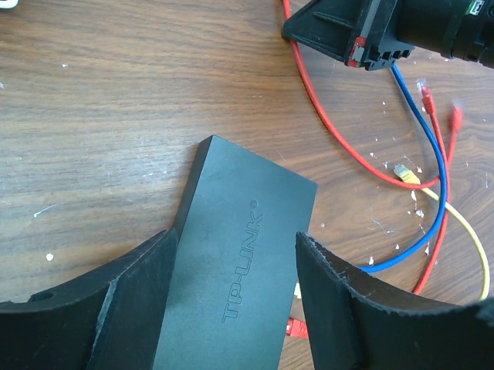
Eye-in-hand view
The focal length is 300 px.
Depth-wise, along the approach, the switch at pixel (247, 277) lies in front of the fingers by 12 millimetres.
